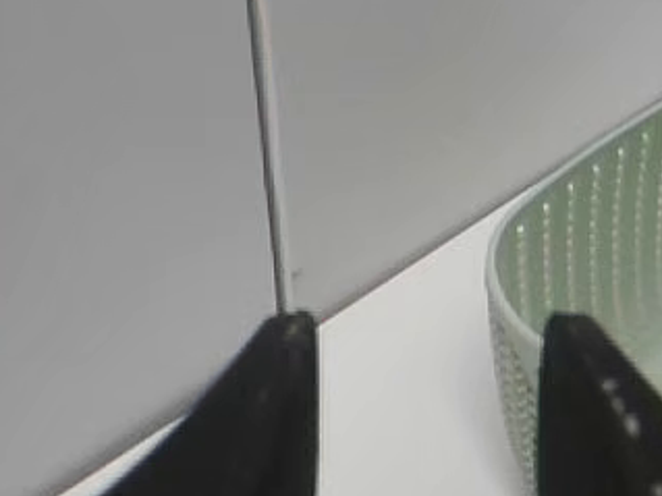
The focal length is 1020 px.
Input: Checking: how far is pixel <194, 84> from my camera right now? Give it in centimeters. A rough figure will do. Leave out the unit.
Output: 36
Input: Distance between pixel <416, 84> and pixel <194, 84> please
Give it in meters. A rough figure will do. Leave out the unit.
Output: 0.11
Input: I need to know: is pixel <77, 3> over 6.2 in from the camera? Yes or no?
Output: Yes.
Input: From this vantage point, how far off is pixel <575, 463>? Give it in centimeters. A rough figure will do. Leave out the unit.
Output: 10
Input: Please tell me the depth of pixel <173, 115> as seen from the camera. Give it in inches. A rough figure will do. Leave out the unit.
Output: 14
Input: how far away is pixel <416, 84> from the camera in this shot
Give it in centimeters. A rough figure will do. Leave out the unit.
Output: 43
